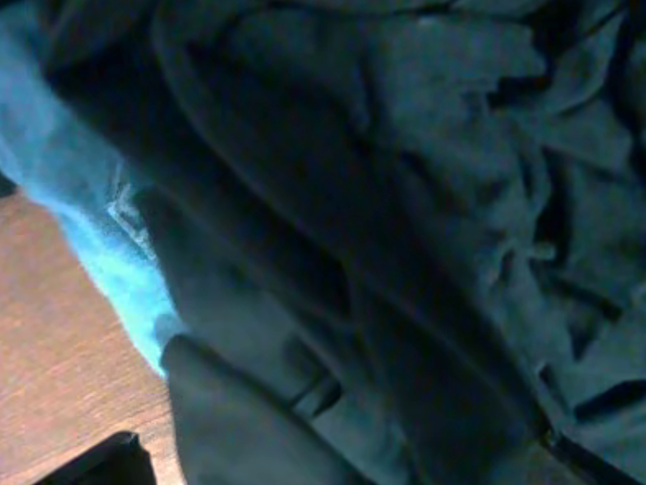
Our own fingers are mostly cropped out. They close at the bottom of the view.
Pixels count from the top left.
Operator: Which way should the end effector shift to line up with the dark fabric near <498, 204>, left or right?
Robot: That's right.
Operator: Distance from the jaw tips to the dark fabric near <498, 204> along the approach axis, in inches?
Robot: Approx. 2in.
